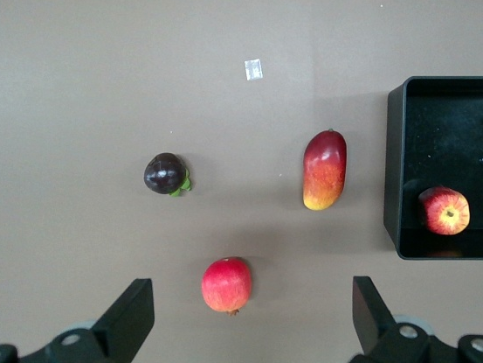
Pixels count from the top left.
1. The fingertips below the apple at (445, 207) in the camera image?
Yes.
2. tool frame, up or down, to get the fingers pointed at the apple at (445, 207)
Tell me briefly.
It's down.
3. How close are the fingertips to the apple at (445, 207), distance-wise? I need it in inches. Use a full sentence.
From the end effector fingertips to the apple at (445, 207) it is 15.8 inches.
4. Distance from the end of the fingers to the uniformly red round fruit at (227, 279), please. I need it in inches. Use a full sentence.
Measured from the fingertips, the uniformly red round fruit at (227, 279) is 14.3 inches away.
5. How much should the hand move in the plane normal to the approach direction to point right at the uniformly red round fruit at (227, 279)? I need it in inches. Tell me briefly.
Move 2.5 inches left and 5.9 inches down.
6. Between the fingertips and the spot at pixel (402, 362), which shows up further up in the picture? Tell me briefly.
The fingertips are further up in the picture.
